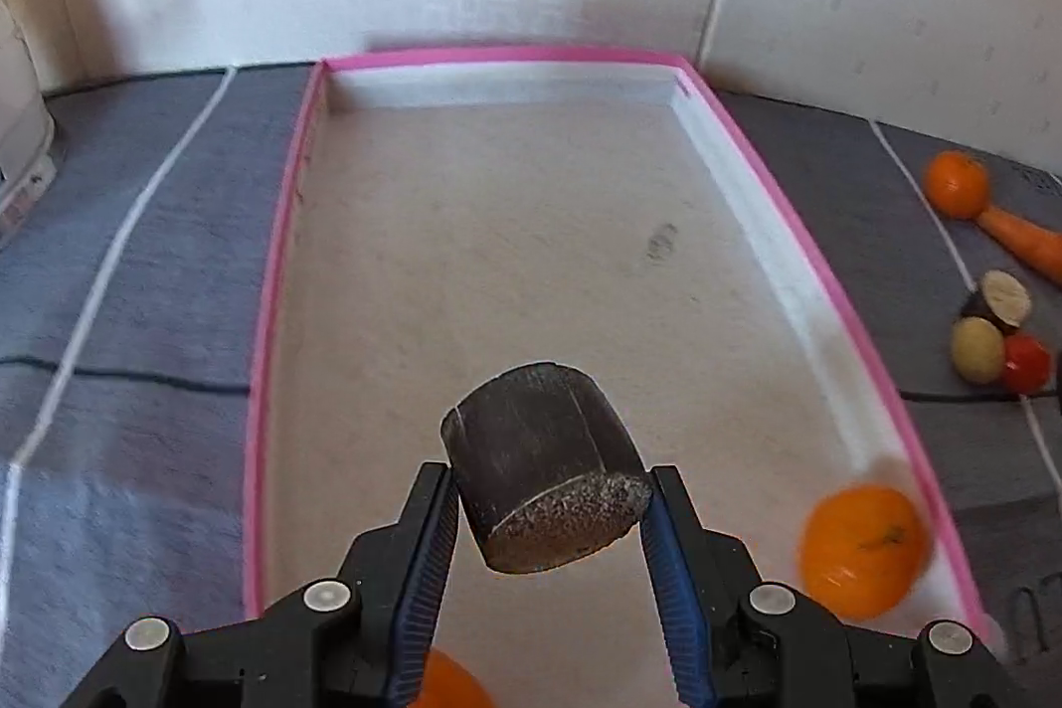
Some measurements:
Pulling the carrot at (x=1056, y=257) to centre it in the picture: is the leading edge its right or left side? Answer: Left
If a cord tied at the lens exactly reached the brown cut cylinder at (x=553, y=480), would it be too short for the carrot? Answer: Yes
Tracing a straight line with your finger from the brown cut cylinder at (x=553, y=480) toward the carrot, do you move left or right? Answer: Right
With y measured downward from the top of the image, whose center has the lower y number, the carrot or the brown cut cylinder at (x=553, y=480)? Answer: The carrot
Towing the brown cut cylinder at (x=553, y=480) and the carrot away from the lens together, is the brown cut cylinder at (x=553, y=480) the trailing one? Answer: Yes
